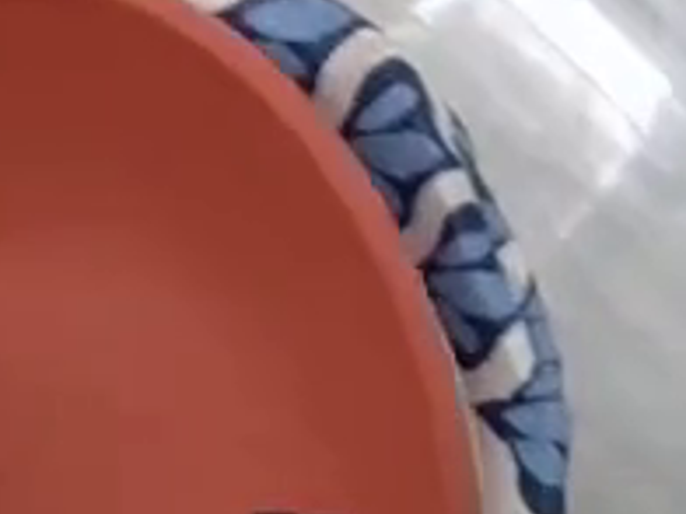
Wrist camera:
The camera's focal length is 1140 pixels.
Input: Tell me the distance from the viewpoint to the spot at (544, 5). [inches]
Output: The spot at (544, 5) lies at roughly 10.6 in from the camera.
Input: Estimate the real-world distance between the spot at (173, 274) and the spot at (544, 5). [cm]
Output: A string stretched from the spot at (173, 274) to the spot at (544, 5) would measure 14.2 cm.
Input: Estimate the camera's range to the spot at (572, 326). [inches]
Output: Along the camera's viewing axis, the spot at (572, 326) is 10.3 in out.
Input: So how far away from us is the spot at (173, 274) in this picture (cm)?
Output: The distance between the lens and the spot at (173, 274) is 16.1 cm.
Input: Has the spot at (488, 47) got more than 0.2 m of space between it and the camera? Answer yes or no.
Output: yes
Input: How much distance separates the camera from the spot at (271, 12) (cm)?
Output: The estimated depth of the spot at (271, 12) from the camera is 19.7 cm.
